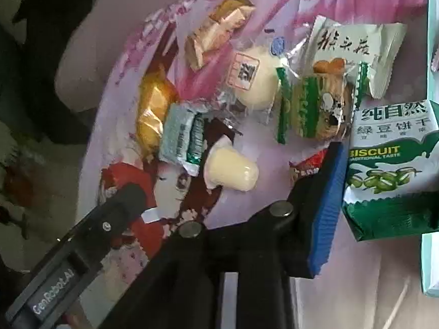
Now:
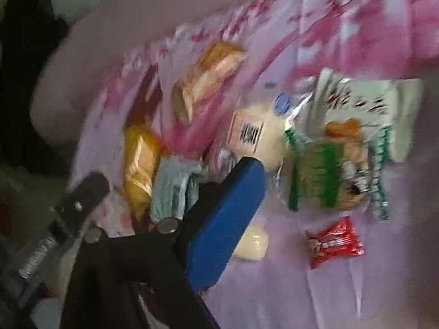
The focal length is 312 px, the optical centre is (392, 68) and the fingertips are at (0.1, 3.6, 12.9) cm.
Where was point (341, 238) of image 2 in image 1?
[318, 167]
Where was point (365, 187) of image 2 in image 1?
[342, 117]
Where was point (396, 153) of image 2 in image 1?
[374, 89]
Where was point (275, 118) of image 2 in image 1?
[270, 58]
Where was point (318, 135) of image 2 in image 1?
[307, 73]
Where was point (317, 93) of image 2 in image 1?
[311, 37]
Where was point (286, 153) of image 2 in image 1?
[277, 90]
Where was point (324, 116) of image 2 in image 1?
[314, 56]
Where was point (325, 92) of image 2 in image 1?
[318, 36]
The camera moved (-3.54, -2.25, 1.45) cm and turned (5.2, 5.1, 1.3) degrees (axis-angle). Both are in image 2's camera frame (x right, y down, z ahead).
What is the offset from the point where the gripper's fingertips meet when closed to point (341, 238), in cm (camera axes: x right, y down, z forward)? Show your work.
In image 1: (318, 167)
Lens distortion: large, but it has little effect on this depth
Corrected for the turn = (318, 167) rotated by (-5.2, -5.1, -1.3) degrees = (288, 204)
Shift in x = 288 − 341 = -53 px
Pixels from centre = 288 − 392 = -104 px
Depth = (focal length × move right − pixels from centre × move ahead) ÷ shift = (312 × (-3.54) − (-104) × 1.45) ÷ (-53) = (-1104.48 − (-150.8)) ÷ (-53) = -953.68 ÷ (-53) = 18.0 cm
Right of the camera ≈ -3.3 cm
Down from the camera ≈ 11.1 cm
Offset = (right, down, depth) − fingertips = (-3.3, 11.1, 18.0) − (0.1, 3.6, 12.9) = (-3.4, 7.5, 5.1) cm
Between the fingers? no
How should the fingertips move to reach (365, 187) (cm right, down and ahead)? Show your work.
In image 1: (342, 117)
Lens distortion: small
Corrected for the turn = (342, 117) rotated by (-5.2, -5.1, -1.3) degrees = (313, 149)
Shift in x = 313 − 365 = -52 px
Pixels from centre = 313 − 392 = -79 px
Depth = (focal length × move right − pixels from centre × move ahead) ÷ shift = (312 × (-3.54) − (-79) × 1.45) ÷ (-52) = (-1104.48 − (-114.55)) ÷ (-52) = -989.93 ÷ (-52) = 19.0 cm
Right of the camera ≈ -1.7 cm
Down from the camera ≈ 7.6 cm
Offset = (right, down, depth) − fingertips = (-1.7, 7.6, 19.0) − (0.1, 3.6, 12.9) = (-1.8, 4.0, 6.1) cm
Between the fingers? no
